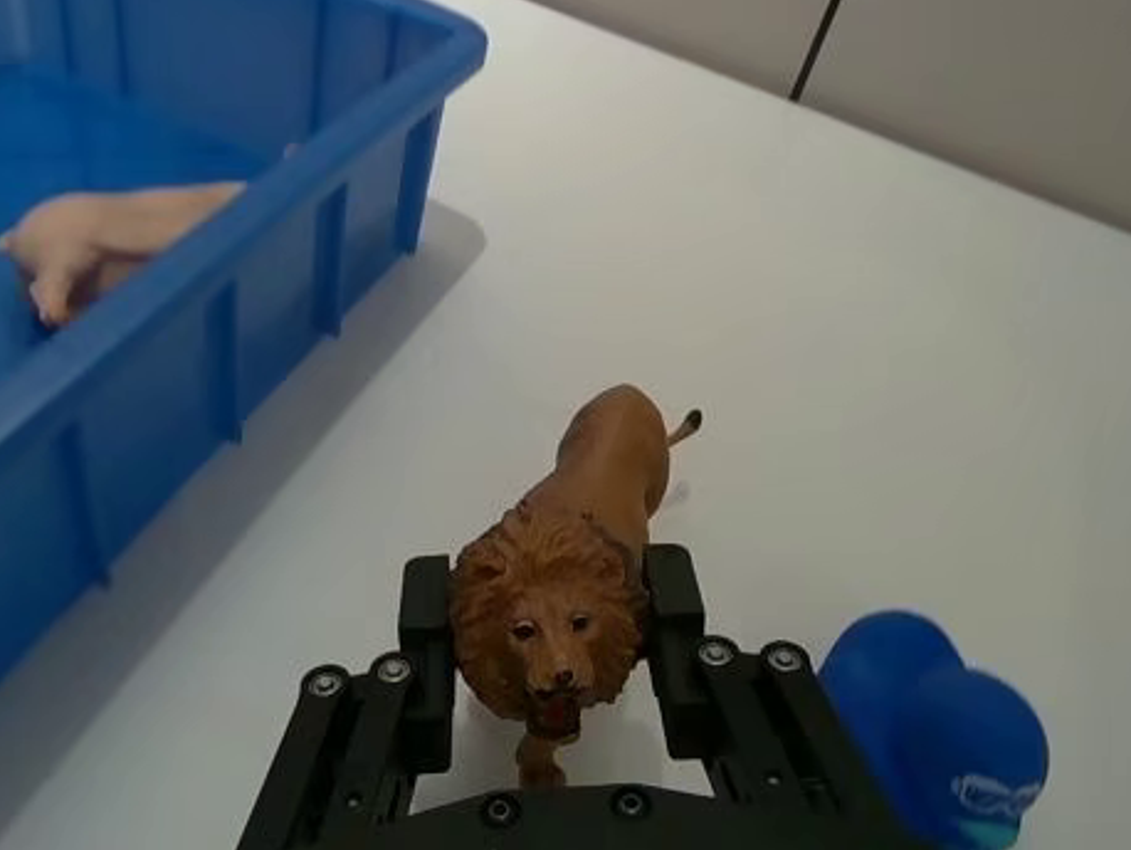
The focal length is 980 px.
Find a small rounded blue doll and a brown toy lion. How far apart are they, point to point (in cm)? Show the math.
Small rounded blue doll: pixel (954, 747), depth ≈ 17.3 cm
Brown toy lion: pixel (549, 586), depth ≈ 15.7 cm
Difference in the image plane ≈ 8.0 cm
Depth difference = 17.3 - 15.7 = 1.6 cm
Straight-line distance = √(difference in the image plane² + depth difference²) = √(8.0² + 1.6²) = 8.2 cm
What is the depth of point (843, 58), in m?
0.441
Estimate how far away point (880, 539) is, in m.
0.259
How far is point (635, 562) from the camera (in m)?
0.164
